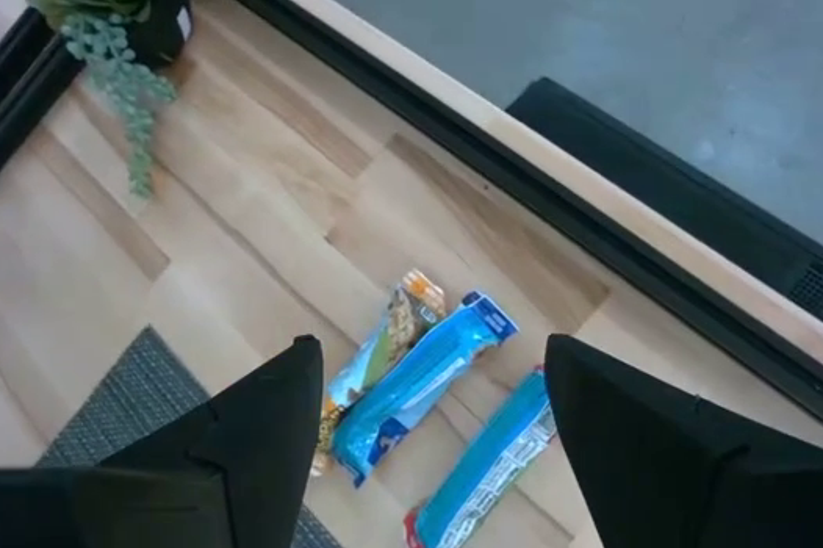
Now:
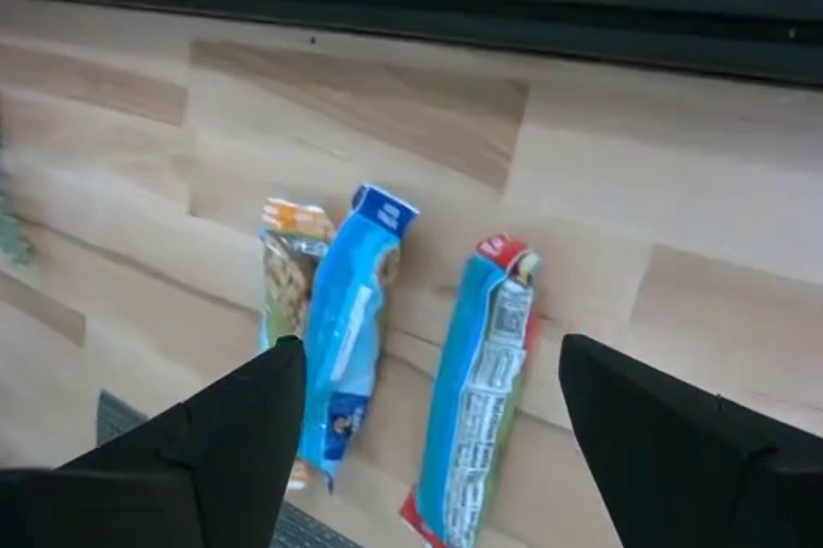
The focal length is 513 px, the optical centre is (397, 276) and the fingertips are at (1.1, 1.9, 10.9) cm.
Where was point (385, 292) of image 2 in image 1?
[470, 367]
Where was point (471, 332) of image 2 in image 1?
[522, 420]
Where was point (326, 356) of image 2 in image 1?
[409, 391]
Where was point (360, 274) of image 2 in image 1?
[462, 350]
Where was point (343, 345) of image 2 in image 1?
[424, 389]
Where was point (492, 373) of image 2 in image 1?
[521, 450]
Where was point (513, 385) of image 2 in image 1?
[527, 463]
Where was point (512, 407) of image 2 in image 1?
[517, 479]
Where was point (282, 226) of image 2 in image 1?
[414, 290]
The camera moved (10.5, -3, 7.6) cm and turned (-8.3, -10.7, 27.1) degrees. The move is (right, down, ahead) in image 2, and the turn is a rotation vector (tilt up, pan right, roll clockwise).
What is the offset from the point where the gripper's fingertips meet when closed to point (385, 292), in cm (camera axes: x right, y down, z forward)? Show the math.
Same point in image 1: (470, 367)
Lens distortion: small
Without the rotation = (470, 367) rotated by (8.3, 10.7, -27.1) degrees = (585, 229)
Shift in x = 585 - 385 = 200 px
Pixels from centre = 585 - 397 = 188 px
Depth = (focal length · move right - pixels from centre · move ahead) / shift = (513 · 10.5 - 188 · 7.6) / 200 = (5386.5 - 1428.8) / 200 = 3957.7 / 200 = 19.8 cm
Right of the camera = (x - centre x) · depth / focal length = (385 - 397) · 19.8 / 513 = -0.5 cm
Down from the camera = (y - centre y) · depth / focal length = (292 - 276) · 19.8 / 513 = 0.6 cm
Offset = (right, down, depth) - fingertips = (-0.5, 0.6, 19.8) - (1.1, 1.9, 10.9) = (-1.6, -1.3, 8.9) cm
Between the fingers? no
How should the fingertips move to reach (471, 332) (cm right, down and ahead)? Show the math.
Same point in image 1: (522, 420)
Lens distortion: small
Without the rotation = (522, 420) rotated by (8.3, 10.7, -27.1) degrees = (661, 254)
Shift in x = 661 - 471 = 190 px
Pixels from centre = 661 - 397 = 264 px
Depth = (focal length · move right - pixels from centre · move ahead) / shift = (513 · 10.5 - 264 · 7.6) / 190 = (5386.5 - 2006.4) / 190 = 3380.1 / 190 = 17.8 cm
Right of the camera = (x - centre x) · depth / focal length = (471 - 397) · 17.8 / 513 = 2.6 cm
Down from the camera = (y - centre y) · depth / focal length = (332 - 276) · 17.8 / 513 = 1.9 cm
Offset = (right, down, depth) - fingertips = (2.6, 1.9, 17.8) - (1.1, 1.9, 10.9) = (1.5, 0.0, 6.9) cm
Between the fingers? no
